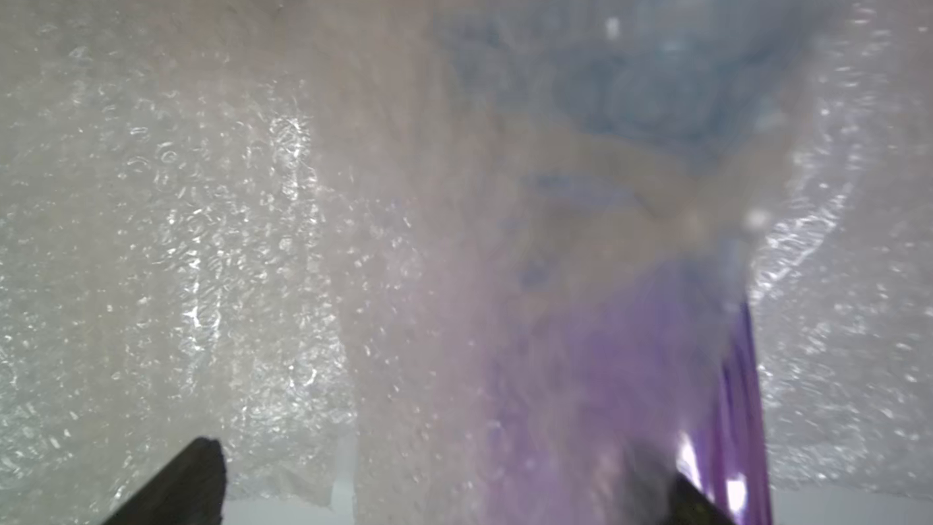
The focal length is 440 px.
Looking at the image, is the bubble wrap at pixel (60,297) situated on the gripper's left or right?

Left.

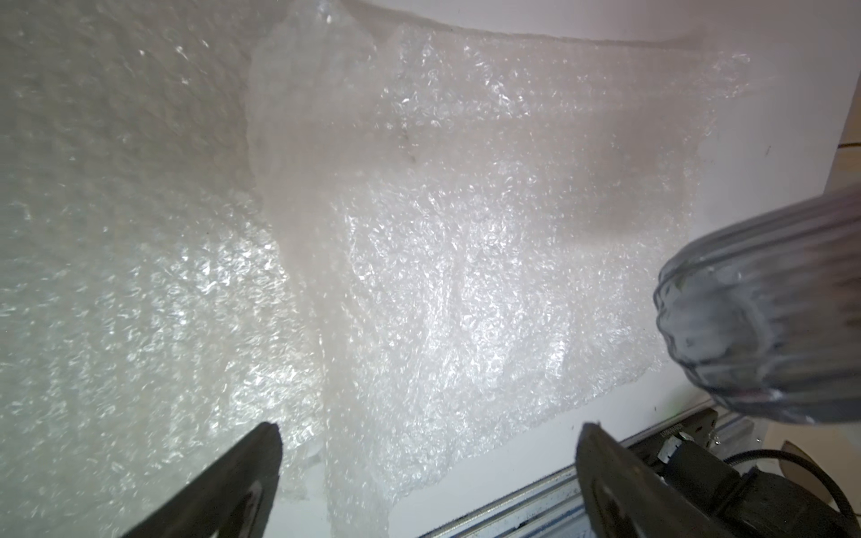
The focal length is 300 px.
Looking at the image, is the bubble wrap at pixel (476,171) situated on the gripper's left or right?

Right.

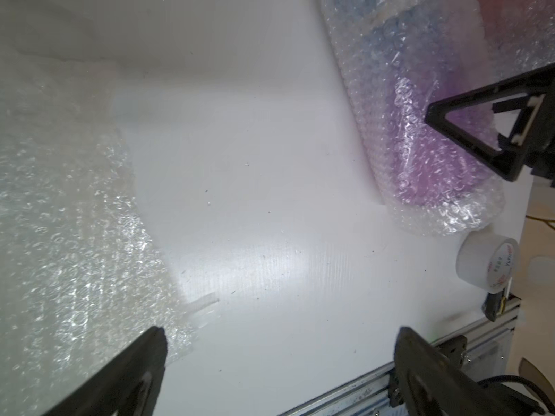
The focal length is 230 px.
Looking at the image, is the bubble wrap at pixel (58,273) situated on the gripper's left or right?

Left.

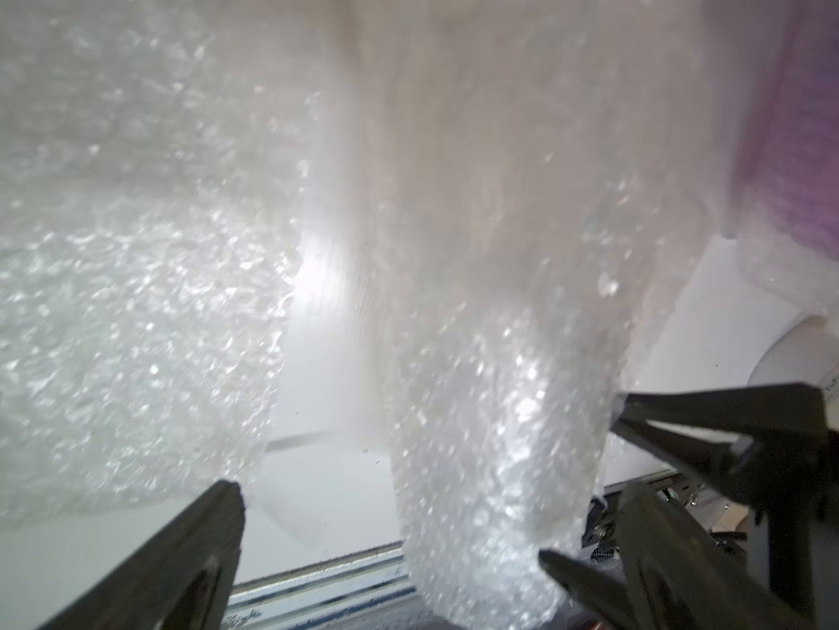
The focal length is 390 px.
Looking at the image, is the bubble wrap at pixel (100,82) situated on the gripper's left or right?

Left.

